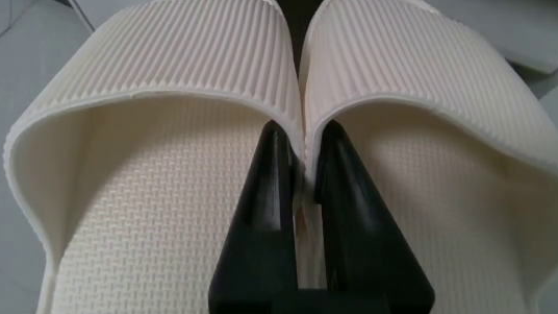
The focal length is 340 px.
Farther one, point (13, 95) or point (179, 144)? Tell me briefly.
Farther: point (13, 95)

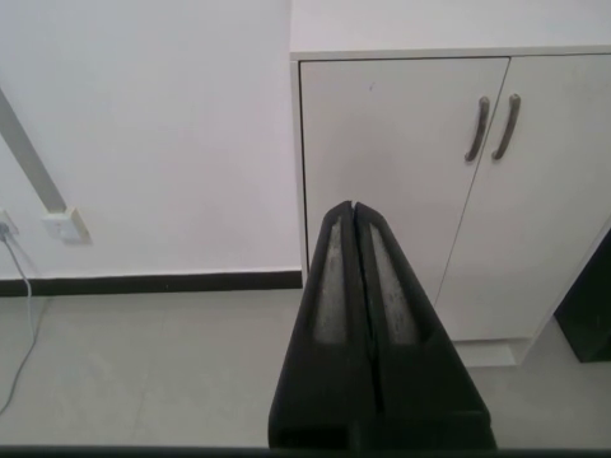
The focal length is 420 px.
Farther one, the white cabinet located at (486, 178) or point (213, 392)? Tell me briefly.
Farther: point (213, 392)

